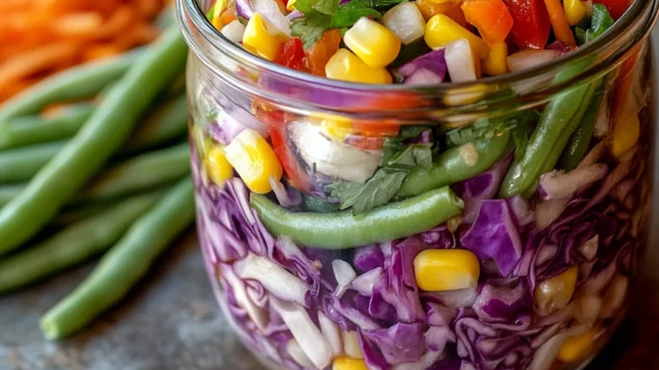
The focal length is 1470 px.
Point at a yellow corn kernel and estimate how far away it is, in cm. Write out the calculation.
Location: (355, 69)
Opposite edges: (326, 61), (391, 79)
Size in pixels = √((391 − 326)² + (79 − 61)²) = 67 px
Real size ≈ 1.2 cm
Depth = focal length × real size / size in pixels = 1470 × 1.2 / 67 = 26.3 cm
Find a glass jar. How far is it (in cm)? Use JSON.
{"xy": [381, 286], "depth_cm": 27.9}
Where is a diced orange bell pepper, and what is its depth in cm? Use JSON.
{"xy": [553, 6], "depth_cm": 28.2}
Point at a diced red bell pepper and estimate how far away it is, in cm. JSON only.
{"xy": [527, 14], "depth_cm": 28.0}
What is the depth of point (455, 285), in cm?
27.5
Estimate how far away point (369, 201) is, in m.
0.27
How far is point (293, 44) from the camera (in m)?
0.28
